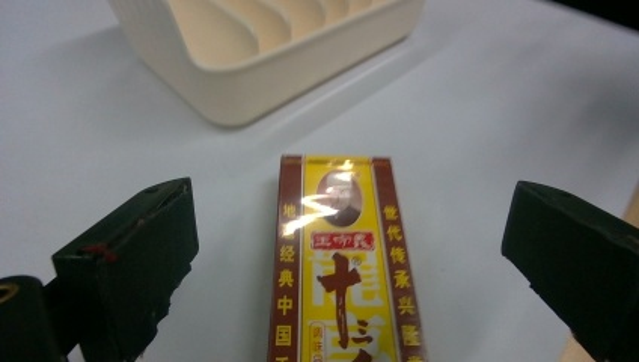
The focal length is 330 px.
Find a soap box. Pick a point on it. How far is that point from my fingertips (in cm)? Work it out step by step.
Where the fingertips would meet: at (347, 203), depth ≈ 11.4 cm
Soap box: at (344, 312), depth ≈ 12.6 cm
Forward = object depth - fingertip depth = 12.6 - 11.4 = 1.2 cm
Right of the fingertips ≈ 0.0 cm
Down from the fingertips ≈ 4.3 cm
Straight-line distance = √(forward² + right² + down²) = √(1.2² + 0.0² + 4.3²) = 4.5 cm
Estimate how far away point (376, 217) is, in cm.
15.3
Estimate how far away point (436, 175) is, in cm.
20.2
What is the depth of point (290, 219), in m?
0.15
